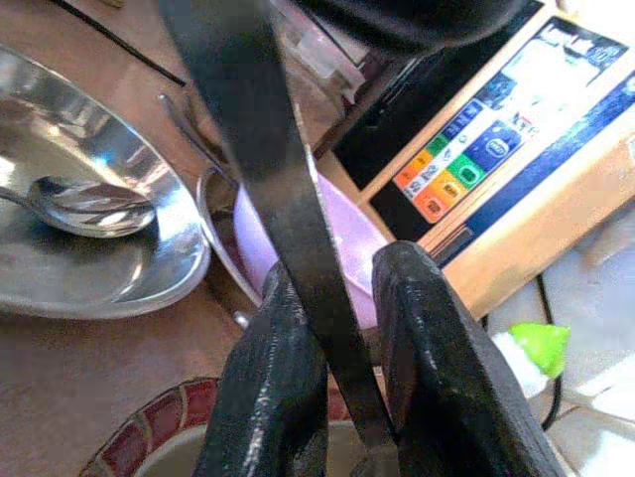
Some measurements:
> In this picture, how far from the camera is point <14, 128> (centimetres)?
19.3 cm, roughly.
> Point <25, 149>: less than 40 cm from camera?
Yes.
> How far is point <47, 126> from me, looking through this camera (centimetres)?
The camera is 20.4 cm from point <47, 126>.
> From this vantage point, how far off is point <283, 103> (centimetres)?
The depth is 4.7 cm.
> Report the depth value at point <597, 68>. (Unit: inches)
It's about 11.3 in away.
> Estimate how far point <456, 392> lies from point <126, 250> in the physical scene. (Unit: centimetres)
Somewhere around 17.4 cm.
